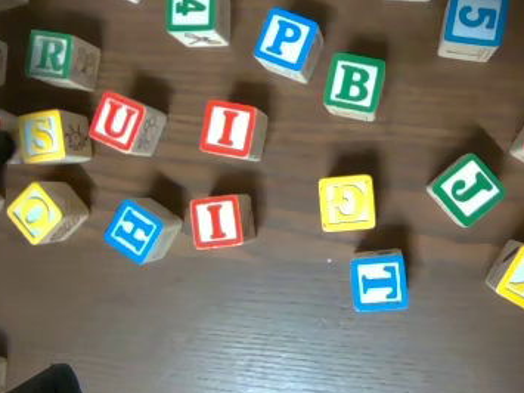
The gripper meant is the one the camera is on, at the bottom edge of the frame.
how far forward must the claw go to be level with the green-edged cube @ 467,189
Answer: It's 17.1cm.
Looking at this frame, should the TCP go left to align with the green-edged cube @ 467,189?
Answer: no
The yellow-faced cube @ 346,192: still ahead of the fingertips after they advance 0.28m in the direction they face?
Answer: no
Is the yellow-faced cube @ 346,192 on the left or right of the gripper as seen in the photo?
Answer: The answer is right.
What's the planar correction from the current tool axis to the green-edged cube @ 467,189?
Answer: Go 8.4cm right and 2.4cm down.
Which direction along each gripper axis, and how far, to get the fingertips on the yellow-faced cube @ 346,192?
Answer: Shift 1.9cm right, 3.0cm down and 17.9cm forward.
